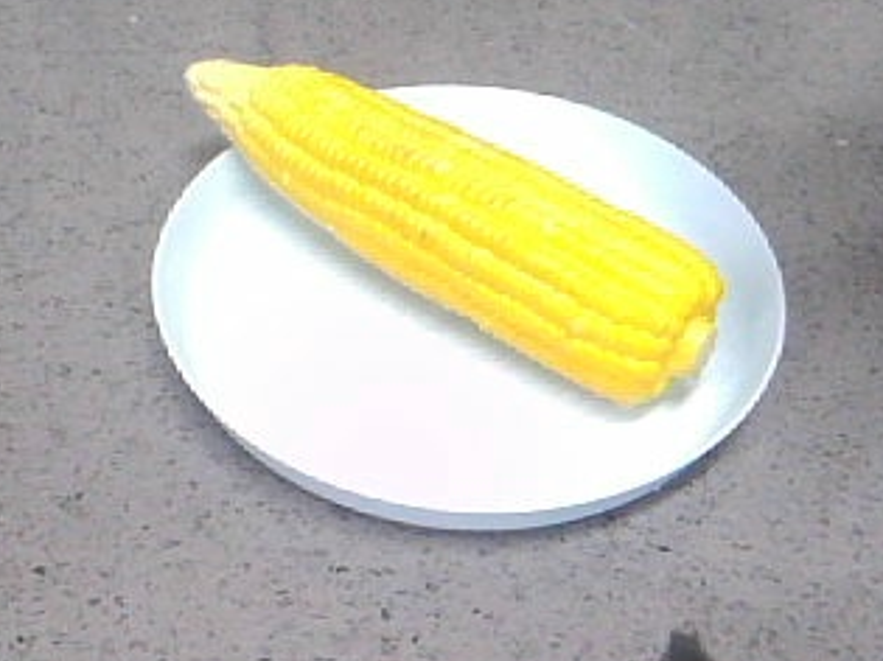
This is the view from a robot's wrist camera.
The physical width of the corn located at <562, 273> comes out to 1.8 in.
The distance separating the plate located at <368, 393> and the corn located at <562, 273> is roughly 2.5 in.
